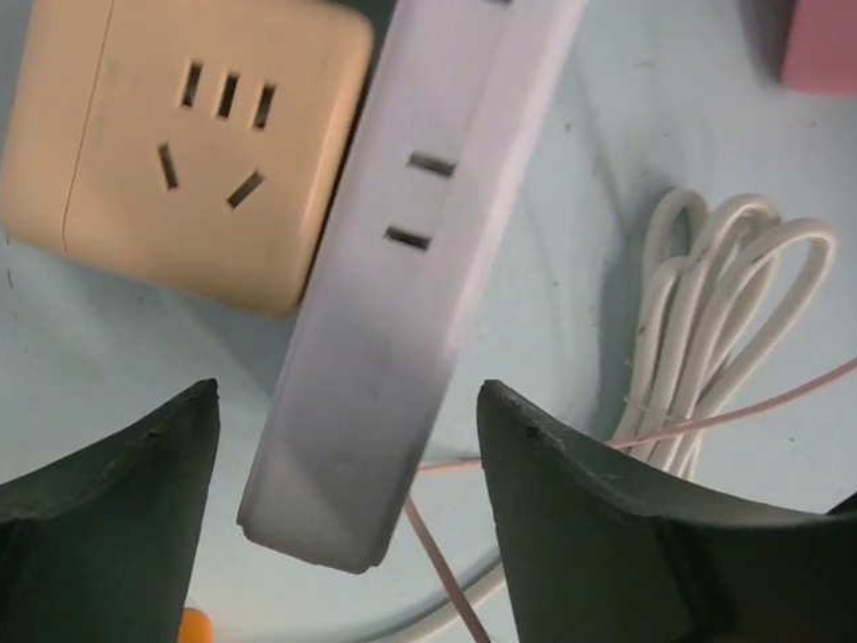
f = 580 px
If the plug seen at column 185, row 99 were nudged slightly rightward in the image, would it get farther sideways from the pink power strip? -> no
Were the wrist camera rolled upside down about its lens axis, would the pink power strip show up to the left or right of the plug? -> left
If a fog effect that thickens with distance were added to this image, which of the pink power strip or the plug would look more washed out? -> the pink power strip
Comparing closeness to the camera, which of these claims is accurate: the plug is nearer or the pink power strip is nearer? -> the plug is nearer
